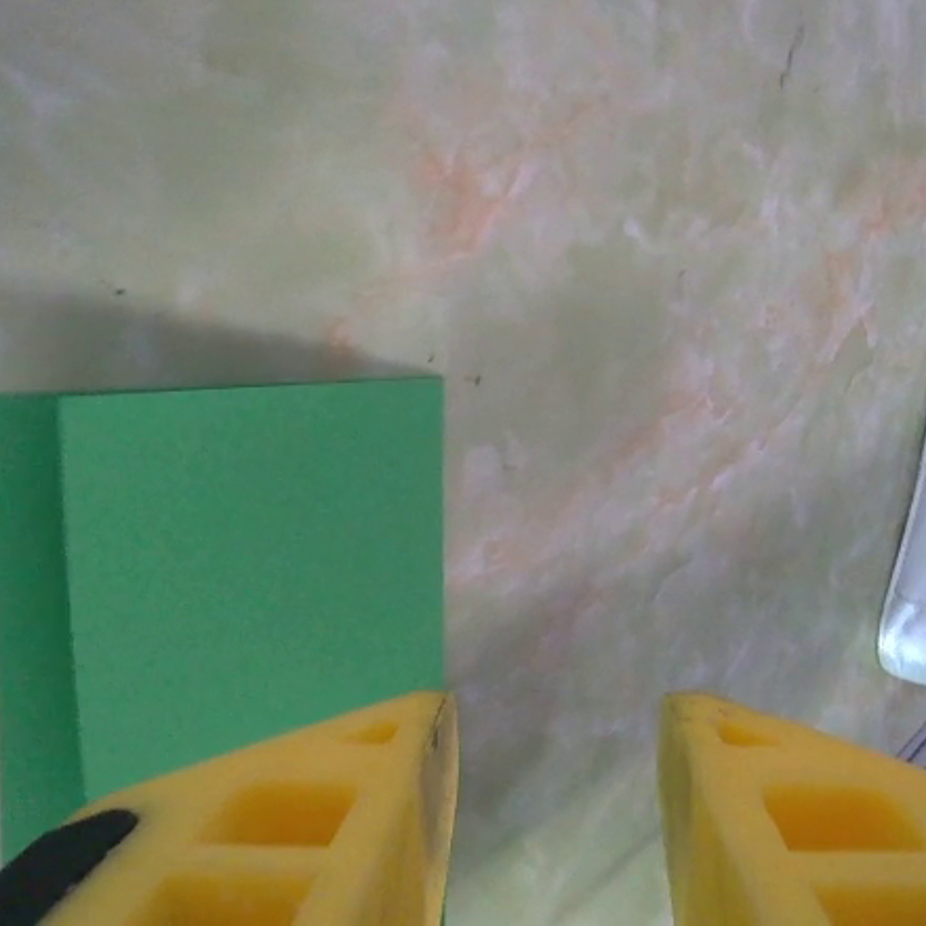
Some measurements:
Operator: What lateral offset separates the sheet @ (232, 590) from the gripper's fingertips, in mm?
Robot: Left by 62 mm
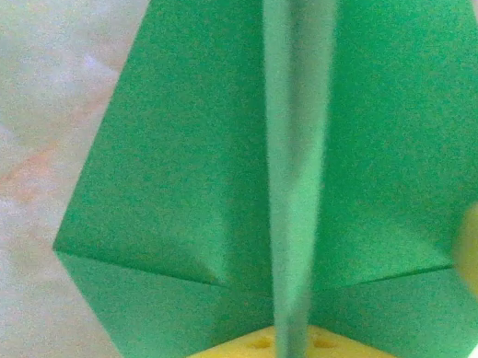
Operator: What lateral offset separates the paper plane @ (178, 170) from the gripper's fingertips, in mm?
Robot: Left by 24 mm
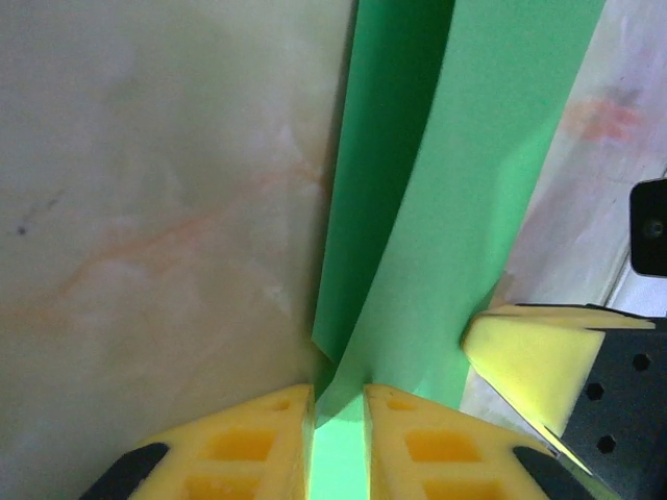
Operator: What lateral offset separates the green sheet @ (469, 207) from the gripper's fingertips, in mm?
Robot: Right by 37 mm
